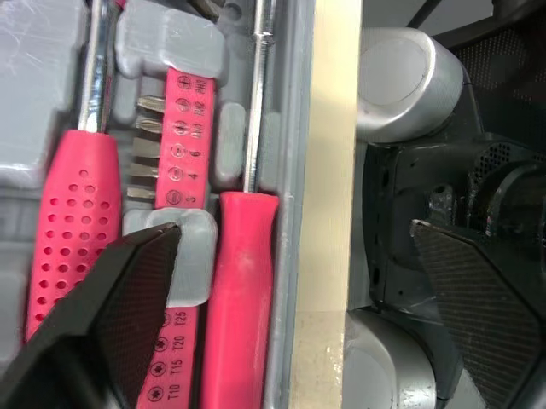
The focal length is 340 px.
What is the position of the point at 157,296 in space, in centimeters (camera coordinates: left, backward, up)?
(2.7, -8.0, -2.2)

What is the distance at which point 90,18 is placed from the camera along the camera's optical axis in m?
0.100

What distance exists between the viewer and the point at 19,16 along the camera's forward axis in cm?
9.3

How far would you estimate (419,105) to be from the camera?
0.270 meters

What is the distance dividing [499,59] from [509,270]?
0.527 meters

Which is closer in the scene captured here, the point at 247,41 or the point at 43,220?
the point at 43,220

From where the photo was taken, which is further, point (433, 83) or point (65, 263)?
point (433, 83)

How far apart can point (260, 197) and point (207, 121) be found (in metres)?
0.031

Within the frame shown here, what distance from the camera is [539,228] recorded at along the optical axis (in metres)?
0.184

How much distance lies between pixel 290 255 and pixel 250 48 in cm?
7.5

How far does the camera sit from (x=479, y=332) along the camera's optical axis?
0.237 ft

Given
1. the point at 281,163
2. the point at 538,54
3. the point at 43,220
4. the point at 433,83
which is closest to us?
the point at 43,220

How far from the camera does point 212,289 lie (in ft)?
0.354

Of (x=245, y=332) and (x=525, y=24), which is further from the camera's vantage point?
(x=525, y=24)

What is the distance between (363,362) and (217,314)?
0.192 metres

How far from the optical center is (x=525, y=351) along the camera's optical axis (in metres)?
0.060

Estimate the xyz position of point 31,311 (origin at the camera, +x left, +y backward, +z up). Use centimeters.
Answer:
(6.4, -9.1, -2.9)

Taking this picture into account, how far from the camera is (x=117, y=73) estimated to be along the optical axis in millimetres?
107

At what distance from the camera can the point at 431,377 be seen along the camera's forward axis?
25.1cm

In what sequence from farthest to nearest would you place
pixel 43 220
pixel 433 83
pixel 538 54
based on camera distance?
1. pixel 538 54
2. pixel 433 83
3. pixel 43 220

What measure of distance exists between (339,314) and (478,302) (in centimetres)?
8.1

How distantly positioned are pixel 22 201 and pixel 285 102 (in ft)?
0.278

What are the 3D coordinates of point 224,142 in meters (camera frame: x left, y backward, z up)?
(0.015, -0.115, 0.021)
